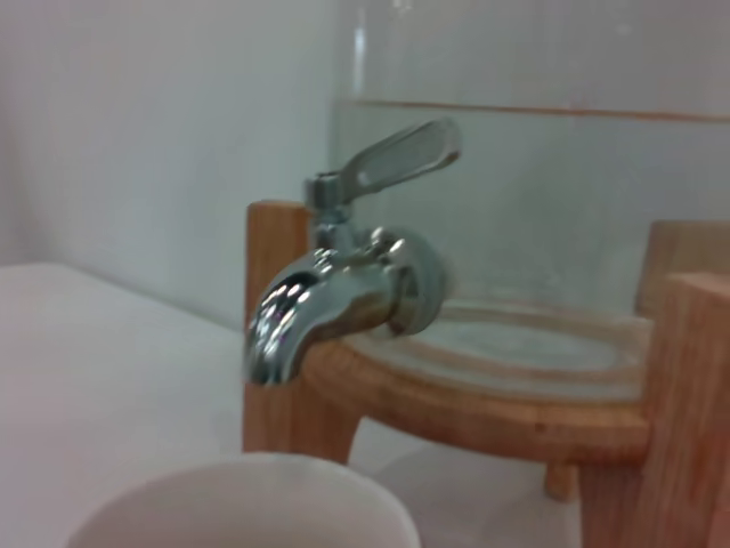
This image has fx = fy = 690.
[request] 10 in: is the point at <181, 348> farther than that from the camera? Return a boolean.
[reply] true
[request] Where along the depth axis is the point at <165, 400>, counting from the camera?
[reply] Depth: 44.1 cm.
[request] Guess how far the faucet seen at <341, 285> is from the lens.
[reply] It's about 18.7 cm away.
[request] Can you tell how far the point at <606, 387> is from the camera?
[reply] Estimated at 19.8 cm.
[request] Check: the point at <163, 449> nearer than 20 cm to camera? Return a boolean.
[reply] false
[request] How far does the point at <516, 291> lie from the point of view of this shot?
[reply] 20.1 cm, roughly.
